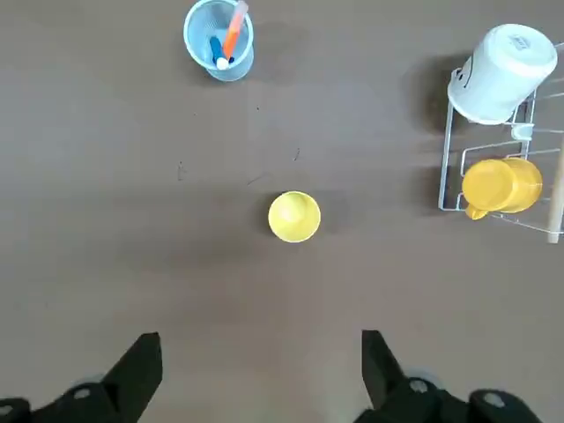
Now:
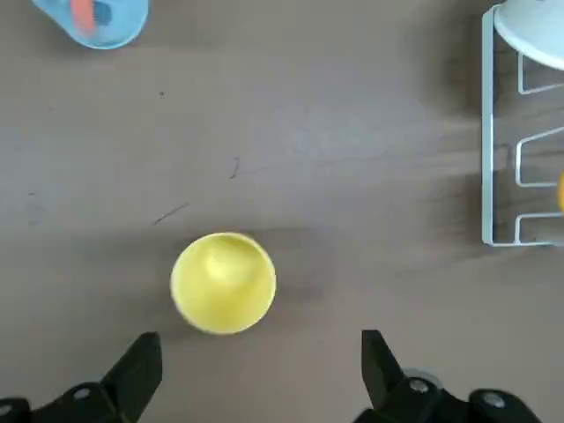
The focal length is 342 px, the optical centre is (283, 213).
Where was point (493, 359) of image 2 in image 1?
[436, 276]
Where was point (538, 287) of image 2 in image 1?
[468, 236]
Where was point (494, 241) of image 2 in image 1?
[444, 207]
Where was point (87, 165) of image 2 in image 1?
[213, 147]
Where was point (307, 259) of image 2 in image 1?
[334, 210]
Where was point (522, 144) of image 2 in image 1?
[466, 151]
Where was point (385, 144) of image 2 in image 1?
[385, 146]
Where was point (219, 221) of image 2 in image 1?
[286, 184]
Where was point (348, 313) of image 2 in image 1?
[355, 242]
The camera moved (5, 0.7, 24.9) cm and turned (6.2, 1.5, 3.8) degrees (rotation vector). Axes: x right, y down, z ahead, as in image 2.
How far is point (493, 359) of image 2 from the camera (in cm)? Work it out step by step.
Match in image 1: (436, 276)
Lens distortion: small
With the camera's turn undone = (436, 276) rotated by (-6.2, -1.5, -3.8) degrees = (434, 304)
Parallax in x = 434 - 493 = -59 px
Pixels from centre = 434 - 283 = 151 px
Depth = (focal length × move right - pixels from centre × move ahead) / parallax = (342 × 5 - 151 × 24.9) / (-59) = (1710 - 3759.9) / (-59) = -2049.9 / (-59) = 34.7 cm
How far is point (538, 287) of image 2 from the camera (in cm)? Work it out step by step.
Match in image 1: (468, 236)
Lens distortion: small
With the camera's turn undone = (468, 236) rotated by (-6.2, -1.5, -3.8) degrees = (461, 261)
Parallax in x = 461 - 538 = -77 px
Pixels from centre = 461 - 283 = 178 px
Depth = (focal length × move right - pixels from centre × move ahead) / parallax = (342 × 5 - 178 × 24.9) / (-77) = (1710 - 4432.2) / (-77) = -2722.2 / (-77) = 35.4 cm
